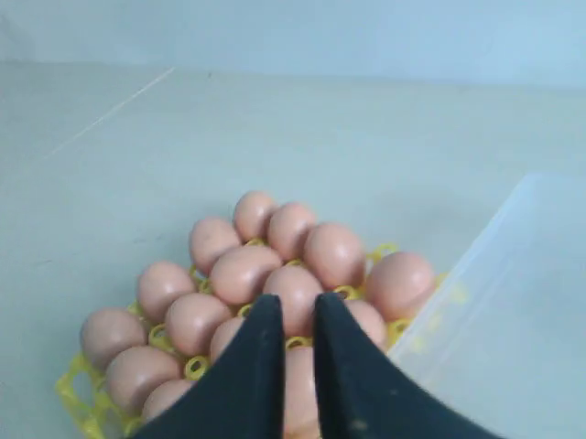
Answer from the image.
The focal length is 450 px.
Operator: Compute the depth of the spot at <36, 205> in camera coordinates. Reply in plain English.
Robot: The scene depth at the spot at <36, 205> is 64.0 centimetres.
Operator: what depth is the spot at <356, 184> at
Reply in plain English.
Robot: The distance between the camera and the spot at <356, 184> comes out to 47.8 centimetres.
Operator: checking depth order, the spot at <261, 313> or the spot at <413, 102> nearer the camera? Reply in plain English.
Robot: Of the spot at <413, 102> and the spot at <261, 313>, the one nearer the lens is the spot at <261, 313>.
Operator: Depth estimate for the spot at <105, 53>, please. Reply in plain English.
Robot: The z-distance from the camera to the spot at <105, 53> is 100.2 centimetres.
